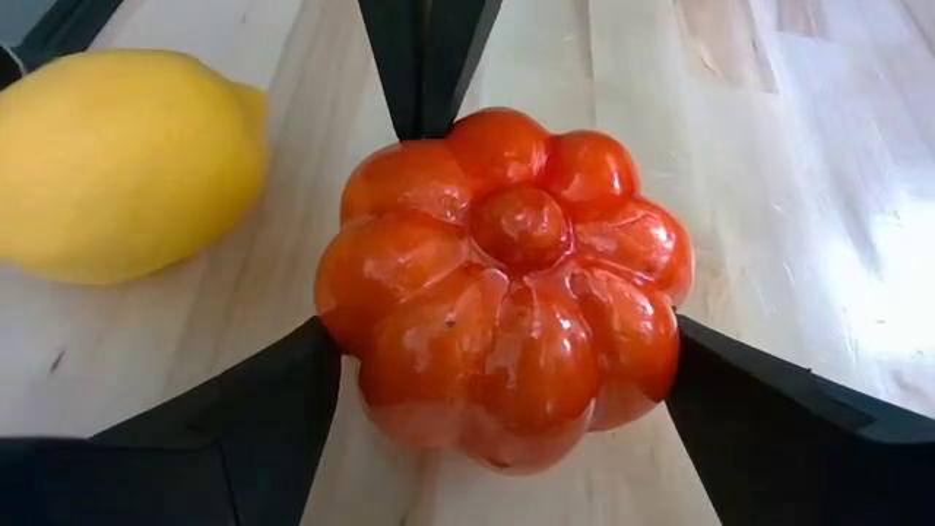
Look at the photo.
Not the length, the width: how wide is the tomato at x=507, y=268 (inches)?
roughly 2.5 in
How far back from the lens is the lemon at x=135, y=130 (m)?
roughly 0.096 m
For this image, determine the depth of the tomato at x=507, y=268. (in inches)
roughly 3.3 in
